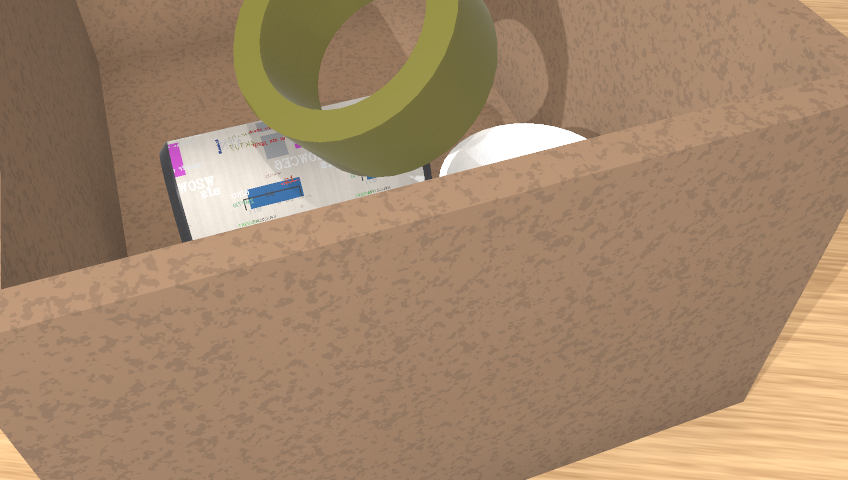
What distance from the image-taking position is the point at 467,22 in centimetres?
30.9

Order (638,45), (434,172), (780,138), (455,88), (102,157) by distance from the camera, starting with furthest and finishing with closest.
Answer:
1. (434,172)
2. (102,157)
3. (638,45)
4. (455,88)
5. (780,138)

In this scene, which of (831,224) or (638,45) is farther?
(638,45)

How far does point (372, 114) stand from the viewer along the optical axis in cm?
30.4

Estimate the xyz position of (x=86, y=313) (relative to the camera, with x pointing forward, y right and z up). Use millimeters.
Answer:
(177, -75, -16)

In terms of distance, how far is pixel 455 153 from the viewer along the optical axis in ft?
1.15

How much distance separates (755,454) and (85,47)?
0.42m

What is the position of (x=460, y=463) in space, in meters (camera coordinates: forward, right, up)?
(0.297, 0.014, -0.083)

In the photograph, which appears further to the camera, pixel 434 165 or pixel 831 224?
pixel 434 165

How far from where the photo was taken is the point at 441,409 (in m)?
0.26

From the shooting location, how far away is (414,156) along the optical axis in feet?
1.10

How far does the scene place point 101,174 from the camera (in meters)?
0.40

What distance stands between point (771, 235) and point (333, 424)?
0.15 metres

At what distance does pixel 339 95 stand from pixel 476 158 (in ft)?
0.54

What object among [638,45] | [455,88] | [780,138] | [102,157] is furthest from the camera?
[102,157]

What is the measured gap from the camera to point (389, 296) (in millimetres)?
212

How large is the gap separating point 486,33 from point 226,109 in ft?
0.72

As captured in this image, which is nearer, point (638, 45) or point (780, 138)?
point (780, 138)

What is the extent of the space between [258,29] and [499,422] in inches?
7.44

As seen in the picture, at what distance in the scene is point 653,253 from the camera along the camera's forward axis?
0.795 feet

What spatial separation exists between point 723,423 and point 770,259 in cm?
10.6

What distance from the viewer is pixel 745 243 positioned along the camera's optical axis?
0.26 metres

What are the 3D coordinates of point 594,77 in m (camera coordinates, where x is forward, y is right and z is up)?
(0.379, 0.081, 0.077)
